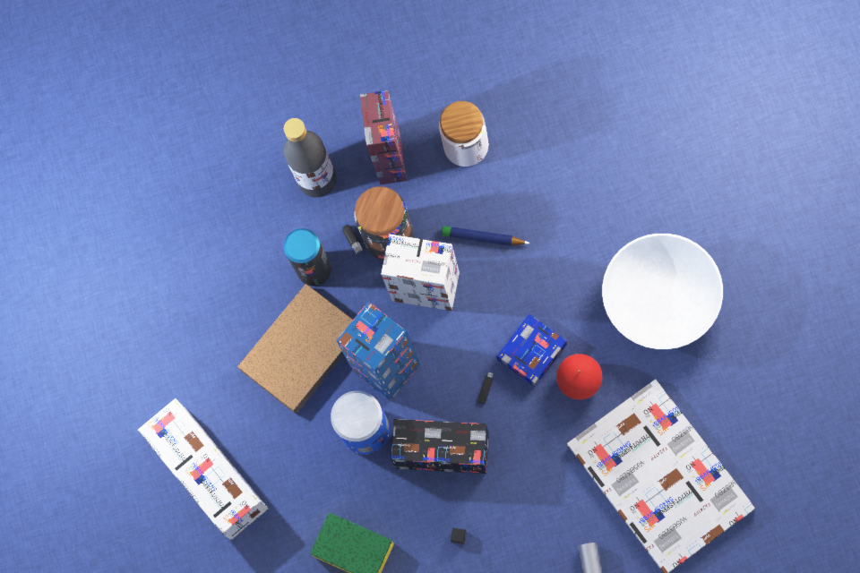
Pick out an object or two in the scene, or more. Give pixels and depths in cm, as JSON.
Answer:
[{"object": "plug", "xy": [352, 238], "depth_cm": 294.5}, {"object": "can", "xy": [360, 422], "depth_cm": 277.0}]

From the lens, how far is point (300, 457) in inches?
113.26

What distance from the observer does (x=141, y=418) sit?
2.913 meters

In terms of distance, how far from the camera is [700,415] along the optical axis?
284.2cm

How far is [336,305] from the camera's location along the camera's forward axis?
293.3 cm

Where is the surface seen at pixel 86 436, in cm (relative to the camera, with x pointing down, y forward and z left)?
(22.5, 291.3, 51.4)

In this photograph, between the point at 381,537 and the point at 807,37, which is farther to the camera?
the point at 807,37

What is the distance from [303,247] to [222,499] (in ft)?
1.250

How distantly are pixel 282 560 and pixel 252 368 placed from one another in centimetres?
28.8

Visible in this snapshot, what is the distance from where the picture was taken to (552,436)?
112.32 inches

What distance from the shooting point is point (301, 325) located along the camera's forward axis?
290.2 centimetres

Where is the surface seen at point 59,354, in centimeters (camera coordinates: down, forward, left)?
(10.4, 295.0, 56.2)

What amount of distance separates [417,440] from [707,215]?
559 mm

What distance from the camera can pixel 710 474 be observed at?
9.198 feet

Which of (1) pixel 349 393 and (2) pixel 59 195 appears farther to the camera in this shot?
(2) pixel 59 195

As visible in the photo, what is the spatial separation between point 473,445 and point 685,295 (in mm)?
396

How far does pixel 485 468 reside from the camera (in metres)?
2.815
